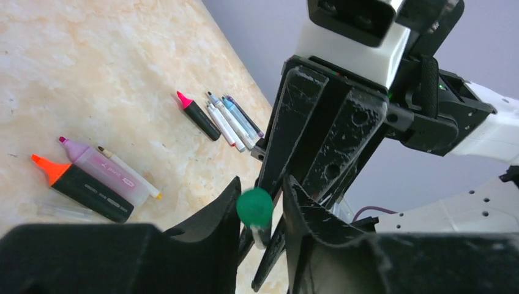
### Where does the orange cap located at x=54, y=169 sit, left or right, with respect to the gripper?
Pretty sure it's left.

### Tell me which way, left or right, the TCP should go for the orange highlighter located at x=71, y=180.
Left.

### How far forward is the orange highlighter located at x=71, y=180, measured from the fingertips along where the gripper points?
Approximately 5.0 cm.

